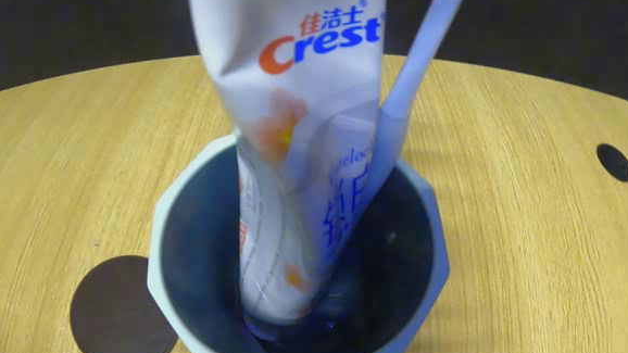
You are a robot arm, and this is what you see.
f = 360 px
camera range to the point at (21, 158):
10.3 in
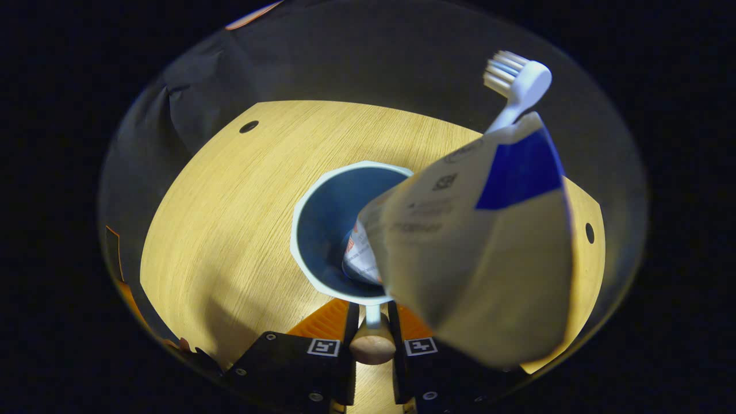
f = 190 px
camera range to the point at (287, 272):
7.1 in
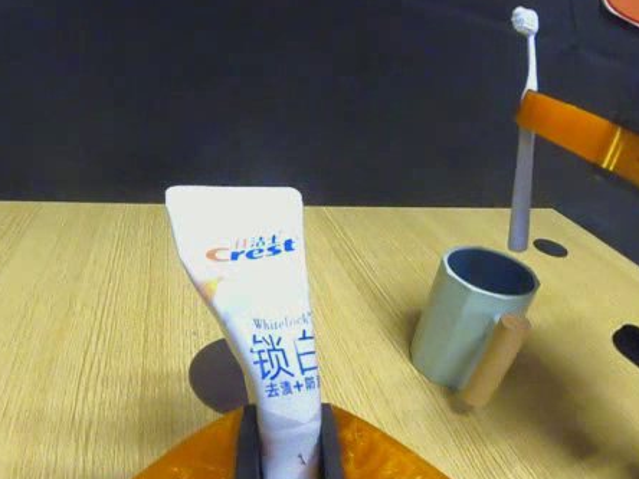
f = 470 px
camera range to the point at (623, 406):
14.4 in
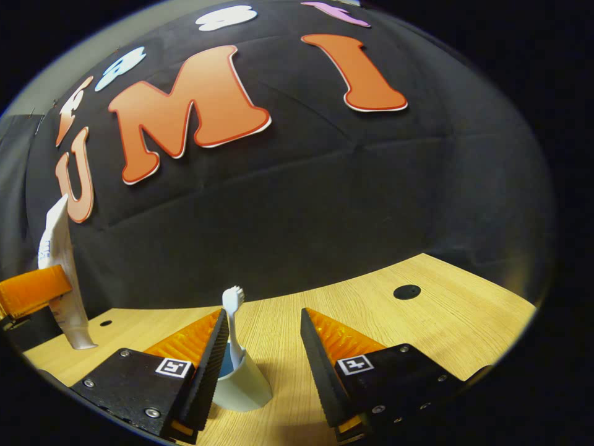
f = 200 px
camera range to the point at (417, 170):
14.5 in
